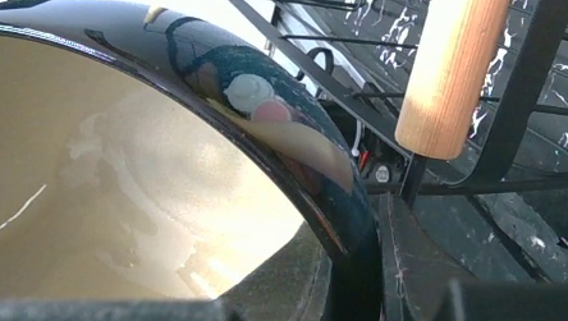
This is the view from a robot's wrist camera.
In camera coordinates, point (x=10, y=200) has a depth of 15 centimetres.
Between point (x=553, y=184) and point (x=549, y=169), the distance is 12 centimetres.
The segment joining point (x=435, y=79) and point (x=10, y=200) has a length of 11 centimetres.
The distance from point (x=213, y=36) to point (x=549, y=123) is 29 centimetres.
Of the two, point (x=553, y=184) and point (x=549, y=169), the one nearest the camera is point (x=553, y=184).
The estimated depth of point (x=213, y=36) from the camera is 12 centimetres.
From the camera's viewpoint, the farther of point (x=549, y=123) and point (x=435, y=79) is point (x=549, y=123).
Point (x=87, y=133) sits 14 centimetres from the camera.
